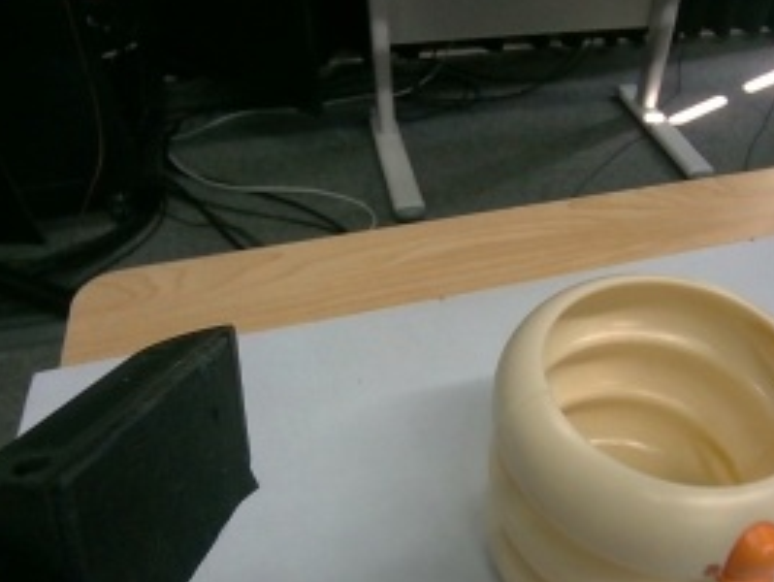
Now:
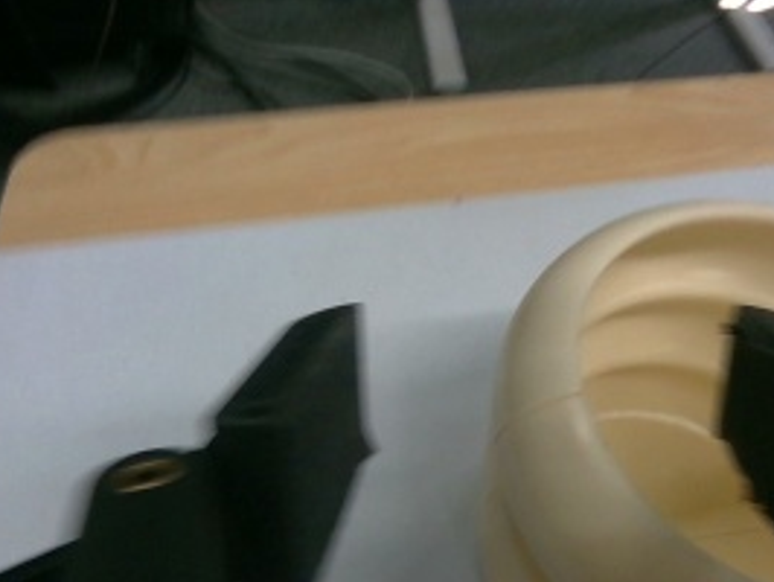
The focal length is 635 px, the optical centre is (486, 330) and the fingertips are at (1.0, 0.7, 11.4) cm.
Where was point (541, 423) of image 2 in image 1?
[524, 411]
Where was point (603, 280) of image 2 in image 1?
[557, 329]
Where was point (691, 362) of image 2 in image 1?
[626, 392]
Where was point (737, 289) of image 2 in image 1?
[647, 333]
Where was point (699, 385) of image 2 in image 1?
[635, 411]
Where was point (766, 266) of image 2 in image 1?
[664, 315]
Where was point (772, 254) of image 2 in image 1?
[667, 307]
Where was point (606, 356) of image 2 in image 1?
[569, 393]
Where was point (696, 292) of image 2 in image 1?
[621, 338]
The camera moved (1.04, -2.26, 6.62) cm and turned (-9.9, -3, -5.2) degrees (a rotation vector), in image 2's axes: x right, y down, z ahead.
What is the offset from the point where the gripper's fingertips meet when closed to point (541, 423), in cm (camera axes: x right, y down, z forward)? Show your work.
Match in image 1: (524, 411)
Lens distortion: small
Without the rotation = (524, 411) rotated by (9.9, 3, 5.2) degrees = (555, 306)
Shift in y = 306 - 423 = -117 px
Pixels from centre = 306 - 330 = -24 px
Depth = (focal length · move down - pixels from centre · move ahead) / shift = (635 · (-2.26) - (-24) · 6.62) / (-117) = (-1435.1 - (-158.88)) / (-117) = -1276.22 / (-117) = 10.9 cm
Right of the camera = (x - centre x) · depth / focal length = (541 - 486) · 10.9 / 635 = 0.9 cm
Down from the camera = (y - centre y) · depth / focal length = (423 - 330) · 10.9 / 635 = 1.6 cm
Offset = (right, down, depth) - fingertips = (0.9, 1.6, 10.9) - (1.0, 0.7, 11.4) = (-0.1, 0.9, -0.5) cm
Between the fingers? yes
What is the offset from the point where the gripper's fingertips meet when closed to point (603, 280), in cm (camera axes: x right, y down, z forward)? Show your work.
Match in image 1: (557, 329)
Lens distortion: small
Without the rotation = (557, 329) rotated by (9.9, 3, 5.2) degrees = (597, 226)
Shift in y = 226 - 280 = -54 px
Pixels from centre = 226 - 330 = -104 px
Depth = (focal length · move down - pixels from centre · move ahead) / shift = (635 · (-2.26) - (-104) · 6.62) / (-54) = (-1435.1 - (-688.48)) / (-54) = -746.62 / (-54) = 13.8 cm
Right of the camera = (x - centre x) · depth / focal length = (603 - 486) · 13.8 / 635 = 2.5 cm
Down from the camera = (y - centre y) · depth / focal length = (280 - 330) · 13.8 / 635 = -1.1 cm
Offset = (right, down, depth) - fingertips = (2.5, -1.1, 13.8) - (1.0, 0.7, 11.4) = (1.5, -1.8, 2.4) cm
Between the fingers? no
